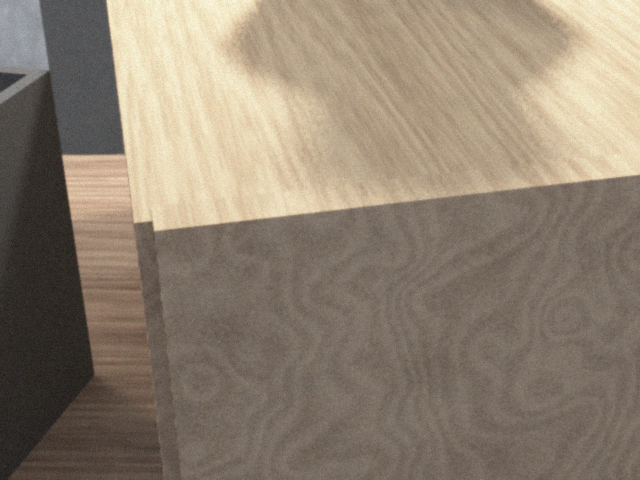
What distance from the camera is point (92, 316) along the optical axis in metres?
0.665

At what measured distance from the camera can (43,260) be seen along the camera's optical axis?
1.796 feet

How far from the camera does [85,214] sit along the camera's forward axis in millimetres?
780

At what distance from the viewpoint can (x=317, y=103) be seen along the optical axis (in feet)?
0.885

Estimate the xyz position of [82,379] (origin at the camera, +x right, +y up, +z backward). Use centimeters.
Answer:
(-12.3, -7.2, -60.0)

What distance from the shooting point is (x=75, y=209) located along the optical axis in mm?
787

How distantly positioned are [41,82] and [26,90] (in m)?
0.013

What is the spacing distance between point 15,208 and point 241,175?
30.7 centimetres

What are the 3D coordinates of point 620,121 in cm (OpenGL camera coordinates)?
(6.6, 2.6, -25.5)

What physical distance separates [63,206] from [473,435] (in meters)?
0.350

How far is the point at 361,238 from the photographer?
0.224 metres

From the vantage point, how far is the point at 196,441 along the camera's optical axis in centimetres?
23.9

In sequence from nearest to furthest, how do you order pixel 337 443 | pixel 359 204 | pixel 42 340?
1. pixel 359 204
2. pixel 337 443
3. pixel 42 340

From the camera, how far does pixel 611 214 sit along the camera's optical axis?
23.3 cm

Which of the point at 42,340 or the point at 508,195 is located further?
the point at 42,340

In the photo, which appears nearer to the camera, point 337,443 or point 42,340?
point 337,443

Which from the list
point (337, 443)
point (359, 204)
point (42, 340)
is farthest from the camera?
point (42, 340)

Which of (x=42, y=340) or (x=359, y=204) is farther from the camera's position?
(x=42, y=340)

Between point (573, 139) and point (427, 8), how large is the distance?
0.324 feet

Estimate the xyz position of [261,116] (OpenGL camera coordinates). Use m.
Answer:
(-0.013, 0.028, -0.264)

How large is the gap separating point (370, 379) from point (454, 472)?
0.112 feet

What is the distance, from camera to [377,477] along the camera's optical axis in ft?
0.830

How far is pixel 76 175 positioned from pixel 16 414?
323 millimetres
